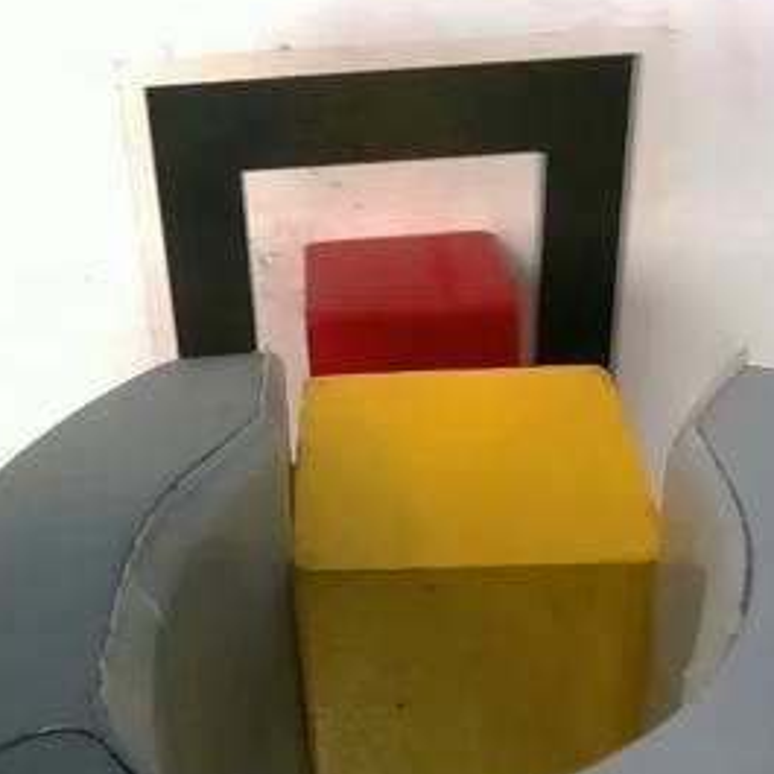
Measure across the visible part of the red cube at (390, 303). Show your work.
Physical size ~ 4.0 cm
Endpoints: (304, 307), (520, 298)
Apparent size = sqrt((520 - 304)**2 + (307 - 298)**2) = 216 px
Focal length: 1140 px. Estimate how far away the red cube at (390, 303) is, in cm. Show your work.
Distance from the camera = focal length * physical size / apparent size = 1140 * 4.0 / 216 = 21.1 cm
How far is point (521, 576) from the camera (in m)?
0.114
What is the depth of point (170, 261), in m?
0.246
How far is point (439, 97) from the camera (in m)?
0.228
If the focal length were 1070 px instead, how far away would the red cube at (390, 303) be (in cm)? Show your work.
Distance from the camera = focal length * physical size / apparent size = 1070 * 4.0 / 216 = 19.8 cm
